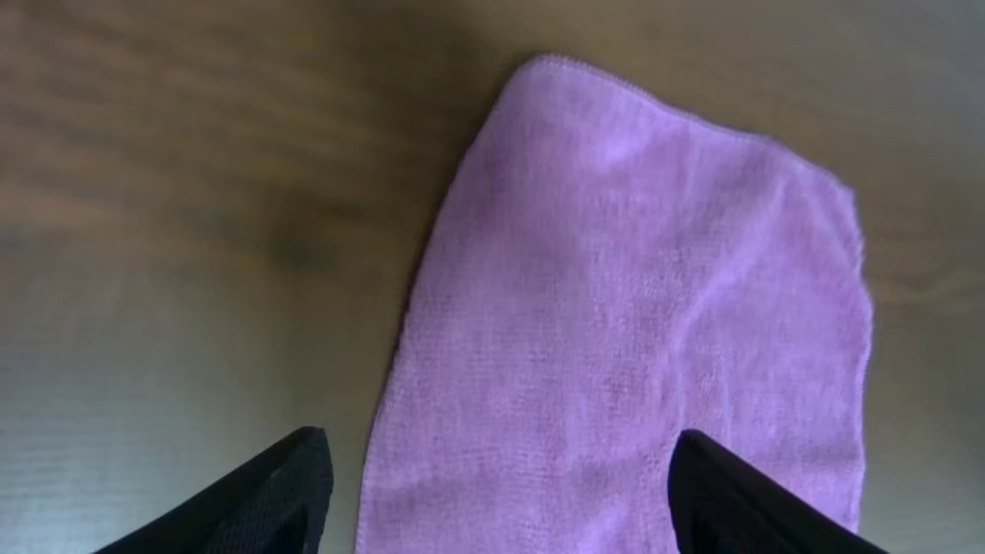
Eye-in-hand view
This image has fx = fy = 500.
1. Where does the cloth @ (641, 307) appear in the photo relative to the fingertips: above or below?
above
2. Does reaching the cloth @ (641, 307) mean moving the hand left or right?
right
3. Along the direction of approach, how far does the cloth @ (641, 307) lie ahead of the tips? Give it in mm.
134mm
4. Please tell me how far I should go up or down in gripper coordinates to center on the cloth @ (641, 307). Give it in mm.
down by 43mm
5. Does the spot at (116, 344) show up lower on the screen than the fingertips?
no
